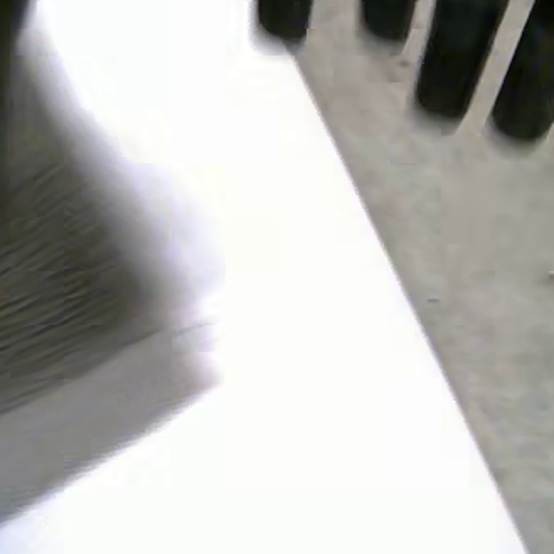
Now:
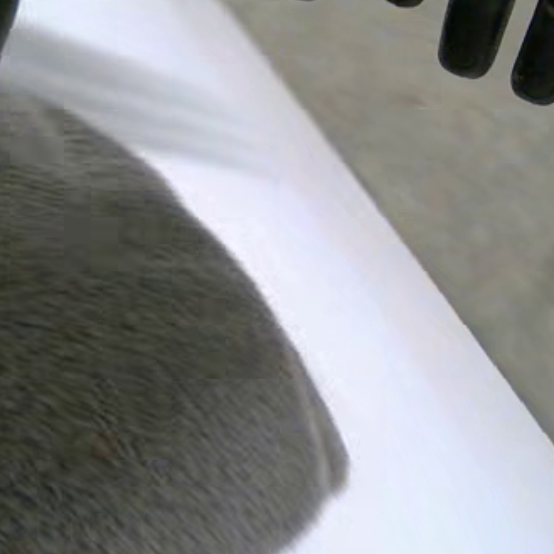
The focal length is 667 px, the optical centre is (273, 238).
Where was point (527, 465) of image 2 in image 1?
[235, 26]
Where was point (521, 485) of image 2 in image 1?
[212, 28]
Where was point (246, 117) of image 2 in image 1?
out of view
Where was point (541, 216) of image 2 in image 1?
out of view
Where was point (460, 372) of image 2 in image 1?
out of view
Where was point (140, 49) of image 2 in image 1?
out of view
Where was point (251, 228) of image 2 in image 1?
out of view
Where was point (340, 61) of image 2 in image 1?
out of view
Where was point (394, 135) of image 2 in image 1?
out of view
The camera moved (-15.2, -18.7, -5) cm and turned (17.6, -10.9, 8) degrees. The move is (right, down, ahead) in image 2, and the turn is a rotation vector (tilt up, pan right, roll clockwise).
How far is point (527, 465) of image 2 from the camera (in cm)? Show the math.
Match in image 1: (235, 26)
Lens distortion: small
With the camera's turn undone = (235, 26) rotated by (-17.6, 10.9, -8) degrees = (348, 235)
Disparity in y = 235 - 465 = -230 px
Pixels from centre = 235 - 238 = -3 px
Depth = (focal length * move down - pixels from centre * move ahead) / disparity = (667 * (-18.7) - (-3) * (-5)) / (-230) = (-12472.9 - 15) / (-230) = -12487.9 / (-230) = 54.3 cm
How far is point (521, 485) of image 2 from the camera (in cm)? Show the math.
Match in image 1: (212, 28)
Lens distortion: small
With the camera's turn undone = (212, 28) rotated by (-17.6, 10.9, -8) degrees = (326, 241)
Disparity in y = 241 - 485 = -244 px
Pixels from centre = 241 - 238 = 3 px
Depth = (focal length * move down - pixels from centre * move ahead) / disparity = (667 * (-18.7) - 3 * (-5)) / (-244) = (-12472.9 - (-15)) / (-244) = -12457.9 / (-244) = 51.1 cm
